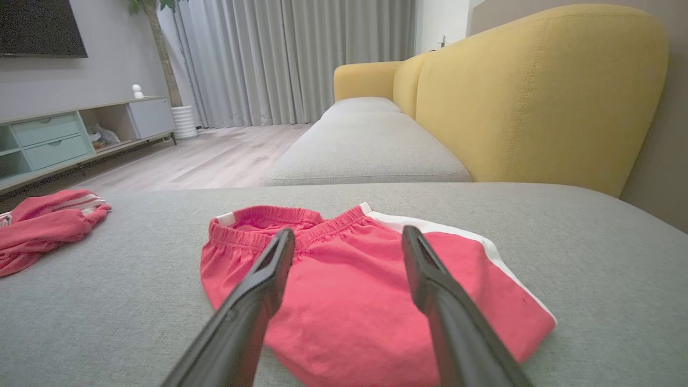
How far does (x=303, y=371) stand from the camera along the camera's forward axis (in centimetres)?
16.8

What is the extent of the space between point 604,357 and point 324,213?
0.30 metres

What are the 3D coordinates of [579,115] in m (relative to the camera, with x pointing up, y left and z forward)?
(0.198, -0.465, 0.509)

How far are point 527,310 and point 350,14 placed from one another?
3.85 meters

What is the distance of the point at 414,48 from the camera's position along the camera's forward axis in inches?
124.02

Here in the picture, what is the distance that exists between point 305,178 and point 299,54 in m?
3.35

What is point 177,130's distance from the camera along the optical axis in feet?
9.94

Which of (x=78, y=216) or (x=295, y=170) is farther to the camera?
(x=295, y=170)

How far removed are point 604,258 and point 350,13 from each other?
3.78 metres

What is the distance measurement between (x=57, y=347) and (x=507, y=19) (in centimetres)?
162.7

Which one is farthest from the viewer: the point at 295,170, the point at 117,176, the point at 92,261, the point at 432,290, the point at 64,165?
the point at 117,176

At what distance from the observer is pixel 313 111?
3665 mm

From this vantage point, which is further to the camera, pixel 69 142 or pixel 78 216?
pixel 69 142

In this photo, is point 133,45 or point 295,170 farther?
point 133,45

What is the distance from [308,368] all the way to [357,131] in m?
0.93

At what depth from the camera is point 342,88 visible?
2746 mm

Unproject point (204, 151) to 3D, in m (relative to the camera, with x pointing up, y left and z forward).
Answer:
(0.616, 1.346, 2.525)

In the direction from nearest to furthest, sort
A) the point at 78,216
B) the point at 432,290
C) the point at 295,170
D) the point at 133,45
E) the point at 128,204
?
the point at 432,290, the point at 78,216, the point at 128,204, the point at 295,170, the point at 133,45

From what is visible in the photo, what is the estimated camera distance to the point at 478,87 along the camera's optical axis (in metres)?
0.69

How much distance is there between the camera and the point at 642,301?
0.714 ft

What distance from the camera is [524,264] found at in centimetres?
26.1

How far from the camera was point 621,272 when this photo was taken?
247 millimetres

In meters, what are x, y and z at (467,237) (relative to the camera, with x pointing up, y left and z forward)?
(-0.019, -0.108, 0.234)
